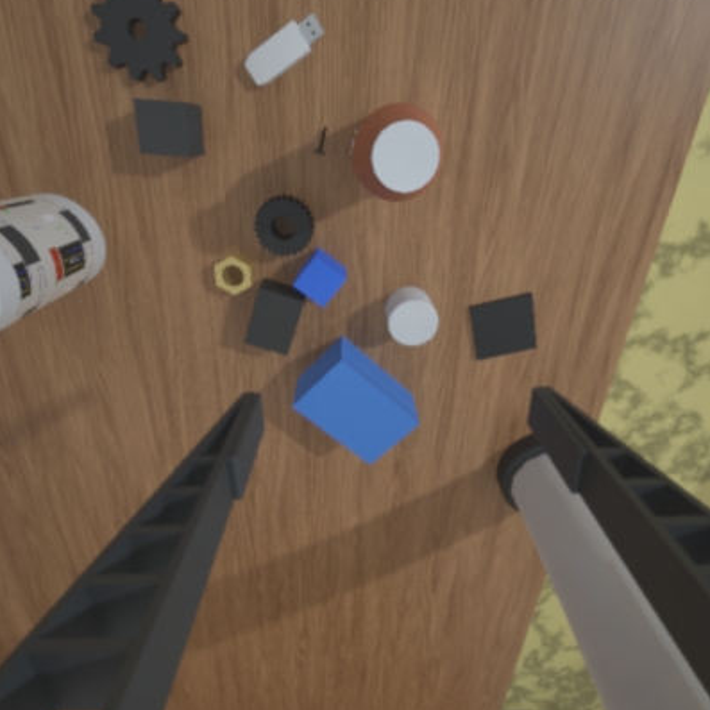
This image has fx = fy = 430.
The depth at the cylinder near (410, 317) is 0.315 m.
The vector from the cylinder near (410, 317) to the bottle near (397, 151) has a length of 0.142 m.
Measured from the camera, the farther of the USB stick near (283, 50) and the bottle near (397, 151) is the USB stick.
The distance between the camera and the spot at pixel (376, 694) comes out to 0.600 m.
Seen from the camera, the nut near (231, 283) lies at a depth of 0.325 m.
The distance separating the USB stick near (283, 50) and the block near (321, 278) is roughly 0.142 m.
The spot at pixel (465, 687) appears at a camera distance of 0.595 m.
